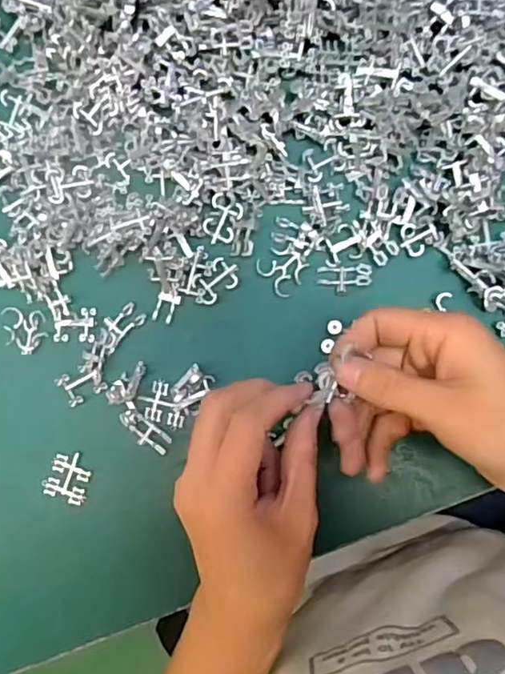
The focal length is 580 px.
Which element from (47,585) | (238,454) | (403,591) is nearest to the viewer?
(238,454)

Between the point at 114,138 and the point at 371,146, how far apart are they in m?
0.162

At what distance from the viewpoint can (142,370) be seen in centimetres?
35.6

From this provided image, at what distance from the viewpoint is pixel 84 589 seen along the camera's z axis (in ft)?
1.142

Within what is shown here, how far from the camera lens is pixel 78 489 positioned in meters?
0.357

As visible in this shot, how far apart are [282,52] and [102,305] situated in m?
0.193

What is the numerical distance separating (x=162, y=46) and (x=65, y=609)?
34.7 centimetres

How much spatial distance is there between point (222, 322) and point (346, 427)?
12.3 centimetres

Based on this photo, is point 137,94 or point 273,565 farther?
point 137,94

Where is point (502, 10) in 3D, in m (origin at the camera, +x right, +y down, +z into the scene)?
(0.151, -0.195, 0.371)

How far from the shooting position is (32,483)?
360 mm

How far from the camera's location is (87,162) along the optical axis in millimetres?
378

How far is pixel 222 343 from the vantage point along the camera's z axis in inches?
14.37

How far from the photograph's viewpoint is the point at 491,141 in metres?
0.356

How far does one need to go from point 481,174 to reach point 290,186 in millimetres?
112

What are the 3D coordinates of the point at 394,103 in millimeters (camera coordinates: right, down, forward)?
(85, -139, 365)

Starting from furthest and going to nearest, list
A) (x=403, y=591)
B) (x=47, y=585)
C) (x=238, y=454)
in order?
(x=47, y=585), (x=403, y=591), (x=238, y=454)

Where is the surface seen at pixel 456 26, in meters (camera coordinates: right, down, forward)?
(0.122, -0.185, 0.369)

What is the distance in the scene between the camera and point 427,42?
37.4 cm

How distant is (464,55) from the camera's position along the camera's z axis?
36.1 centimetres

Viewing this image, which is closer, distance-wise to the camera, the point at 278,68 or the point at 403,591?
the point at 403,591

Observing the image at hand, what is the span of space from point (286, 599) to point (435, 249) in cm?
22.7

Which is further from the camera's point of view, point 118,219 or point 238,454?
point 118,219
